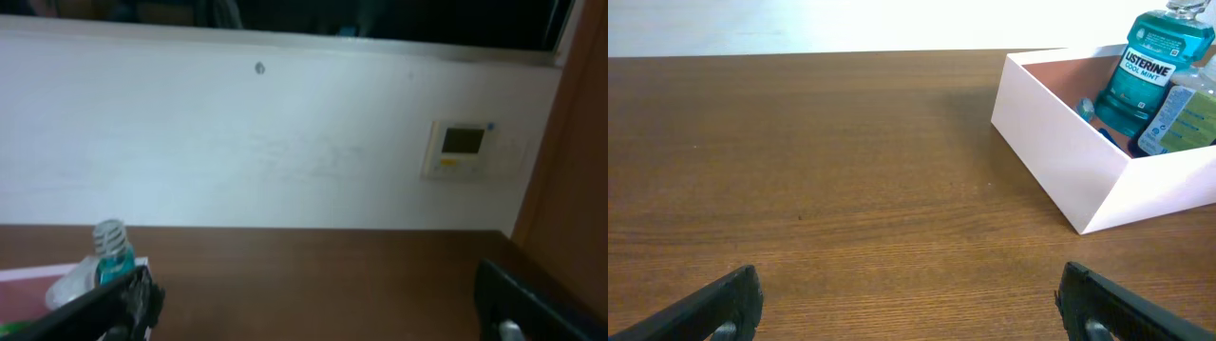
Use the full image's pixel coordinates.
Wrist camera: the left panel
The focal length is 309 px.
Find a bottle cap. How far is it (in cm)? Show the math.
Pixel: (108, 251)
Opposite edges: (105, 221), (115, 254)
Size in the image = √((115 − 105)² + (254 − 221)²) = 34 px
Real size ≈ 4.0 cm
Depth = focal length × real size ÷ size in the image = 309 × 4.0 ÷ 34 = 36.4 cm
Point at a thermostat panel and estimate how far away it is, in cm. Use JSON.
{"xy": [464, 150], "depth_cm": 62.7}
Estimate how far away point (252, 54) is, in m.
0.536
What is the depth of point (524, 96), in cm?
59.5
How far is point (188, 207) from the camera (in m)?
0.646
